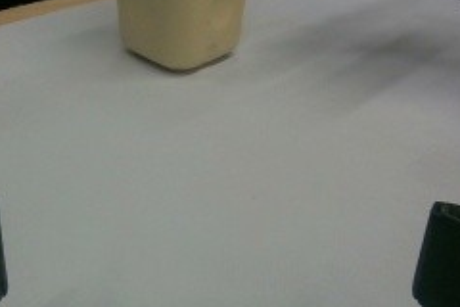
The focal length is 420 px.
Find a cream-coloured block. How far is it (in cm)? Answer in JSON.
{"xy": [181, 4], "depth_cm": 29.1}
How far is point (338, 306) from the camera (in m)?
0.179
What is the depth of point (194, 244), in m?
0.203
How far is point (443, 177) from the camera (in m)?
0.245
